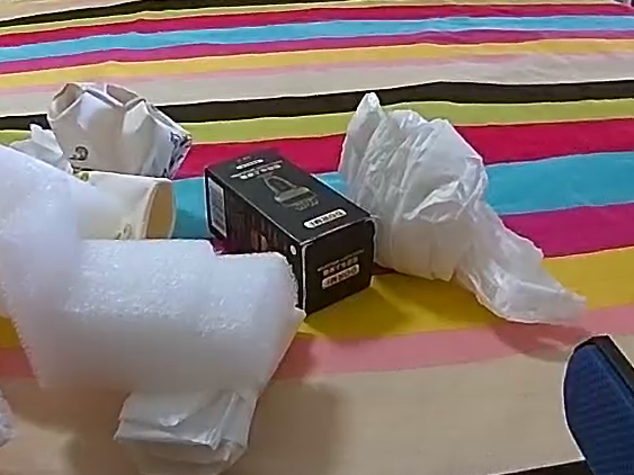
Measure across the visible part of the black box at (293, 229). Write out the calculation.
Actual size ≈ 9.2 cm
Edge pixels: (214, 165), (365, 286)
Size in the image = √((365 - 214)² + (286 - 165)²) = 193 px
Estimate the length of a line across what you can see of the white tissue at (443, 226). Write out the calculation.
Actual size ≈ 5.4 cm
Edge pixels: (388, 267), (485, 197)
Size in the image = √((485 - 388)² + (267 - 197)²) = 120 px
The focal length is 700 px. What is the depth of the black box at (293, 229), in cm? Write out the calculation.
Depth = focal length · actual size / size in the image = 700 · 9.2 / 193 = 33.4 cm
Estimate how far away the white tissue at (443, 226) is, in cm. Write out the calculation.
Depth = focal length · actual size / size in the image = 700 · 5.4 / 120 = 31.5 cm
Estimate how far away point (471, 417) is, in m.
0.232
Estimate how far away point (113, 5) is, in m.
0.927
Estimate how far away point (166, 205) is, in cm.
28.5
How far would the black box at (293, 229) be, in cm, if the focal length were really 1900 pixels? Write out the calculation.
Depth = focal length · actual size / size in the image = 1900 · 9.2 / 193 = 90.6 cm
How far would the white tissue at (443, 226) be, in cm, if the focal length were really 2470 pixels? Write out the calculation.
Depth = focal length · actual size / size in the image = 2470 · 5.4 / 120 = 111.2 cm
